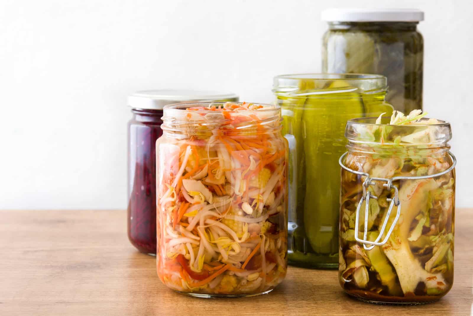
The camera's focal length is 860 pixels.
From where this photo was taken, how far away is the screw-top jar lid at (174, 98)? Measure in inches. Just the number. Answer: 27
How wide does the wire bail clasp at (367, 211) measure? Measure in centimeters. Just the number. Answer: 3
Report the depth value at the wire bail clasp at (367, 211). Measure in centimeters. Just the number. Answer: 60
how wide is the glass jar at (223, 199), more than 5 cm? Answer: yes
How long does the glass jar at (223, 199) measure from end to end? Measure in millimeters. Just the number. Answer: 135
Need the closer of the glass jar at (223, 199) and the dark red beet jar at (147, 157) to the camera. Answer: glass jar
